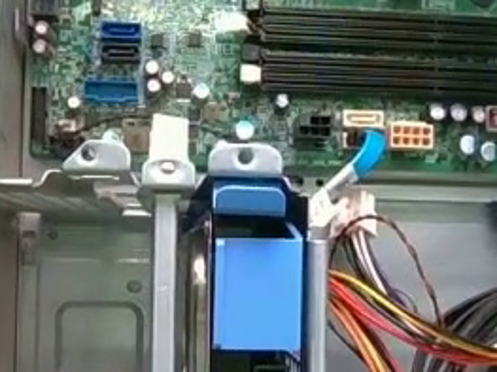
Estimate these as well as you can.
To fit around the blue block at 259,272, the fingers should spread 2.1 cm.
